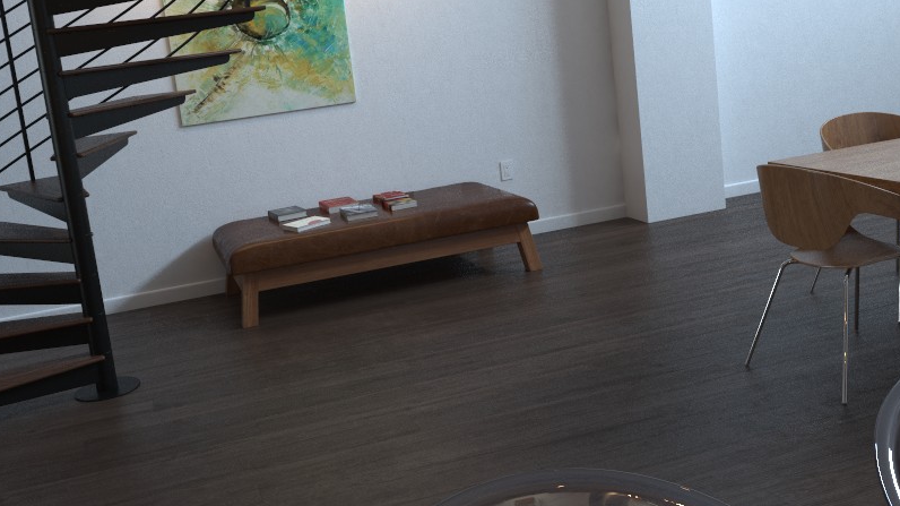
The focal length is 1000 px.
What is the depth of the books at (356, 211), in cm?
583.0
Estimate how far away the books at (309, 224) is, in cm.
569.9
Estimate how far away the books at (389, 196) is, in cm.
623.0
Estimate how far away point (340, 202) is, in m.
6.119
